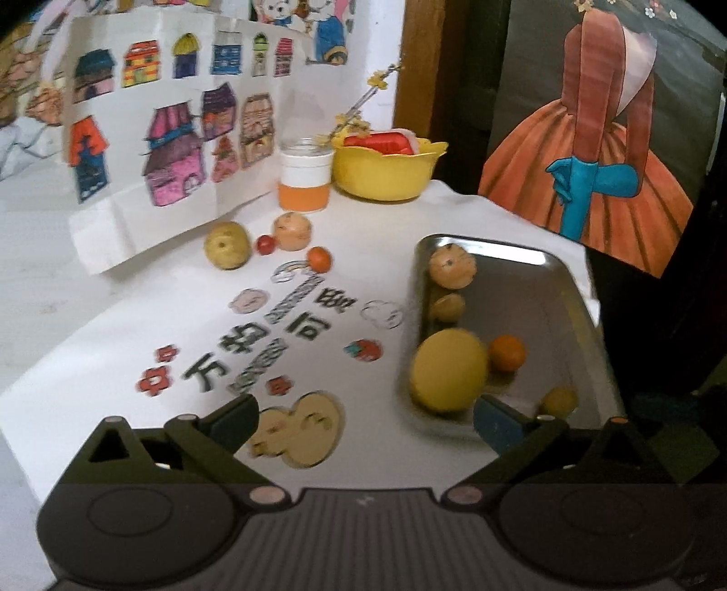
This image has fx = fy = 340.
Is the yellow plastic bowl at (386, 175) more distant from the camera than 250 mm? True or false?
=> True
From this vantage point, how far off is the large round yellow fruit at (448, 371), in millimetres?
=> 219
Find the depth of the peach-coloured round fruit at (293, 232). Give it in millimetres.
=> 379
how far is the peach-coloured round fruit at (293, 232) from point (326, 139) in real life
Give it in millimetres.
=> 170
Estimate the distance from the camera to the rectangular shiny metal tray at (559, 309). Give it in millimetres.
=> 346
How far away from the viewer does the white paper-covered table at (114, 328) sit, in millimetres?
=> 266
